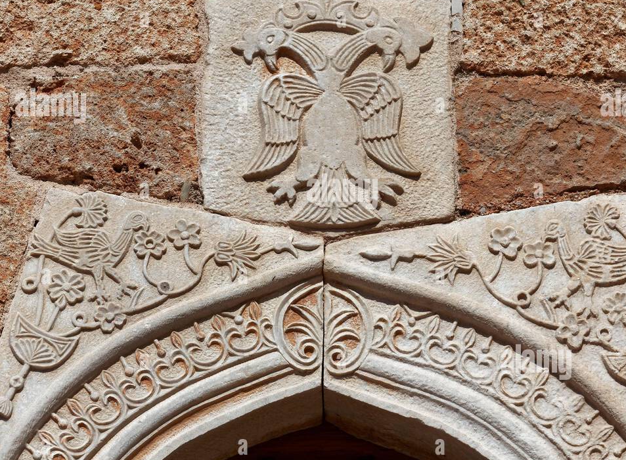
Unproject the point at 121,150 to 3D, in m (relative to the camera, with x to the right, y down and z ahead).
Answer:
(-0.47, -0.19, 2.63)

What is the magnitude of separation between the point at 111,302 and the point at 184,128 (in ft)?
1.54

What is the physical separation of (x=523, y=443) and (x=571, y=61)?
0.96 meters

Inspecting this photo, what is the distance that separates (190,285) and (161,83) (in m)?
0.53

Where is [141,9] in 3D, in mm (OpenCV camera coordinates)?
(-435, -559, 2718)

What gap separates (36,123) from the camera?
265 centimetres

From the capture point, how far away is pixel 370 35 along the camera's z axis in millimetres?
2667

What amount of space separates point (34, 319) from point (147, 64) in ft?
2.27

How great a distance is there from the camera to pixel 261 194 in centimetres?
257

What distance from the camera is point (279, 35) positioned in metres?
2.67

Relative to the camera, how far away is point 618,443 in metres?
2.37

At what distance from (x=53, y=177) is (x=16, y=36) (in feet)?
1.29

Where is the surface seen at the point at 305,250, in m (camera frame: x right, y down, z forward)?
(-0.02, 0.05, 2.52)

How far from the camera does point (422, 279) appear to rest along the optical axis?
2.49m

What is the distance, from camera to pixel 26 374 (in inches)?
95.6

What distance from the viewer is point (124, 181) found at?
2.61 m

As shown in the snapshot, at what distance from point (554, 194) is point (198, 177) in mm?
866

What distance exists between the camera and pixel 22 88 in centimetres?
268
